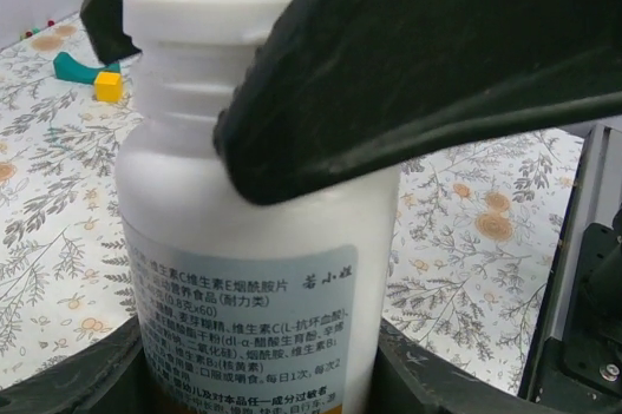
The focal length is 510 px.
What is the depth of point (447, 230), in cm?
52.0
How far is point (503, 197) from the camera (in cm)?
56.3
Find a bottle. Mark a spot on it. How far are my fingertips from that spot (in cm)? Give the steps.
Where the fingertips would meet: at (261, 312), depth ≈ 14.9 cm
Bottle: at (257, 278), depth ≈ 7.7 cm
Ahead = object depth − fingertip depth = 7.7 − 14.9 = -7.2 cm
Right of the fingertips ≈ 0.0 cm
Down from the fingertips ≈ -1.4 cm
Total distance = √(ahead² + right² + down²) = √((-7.2)² + 0.0² + (-1.4)²) = 7.3 cm
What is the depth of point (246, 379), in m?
0.087
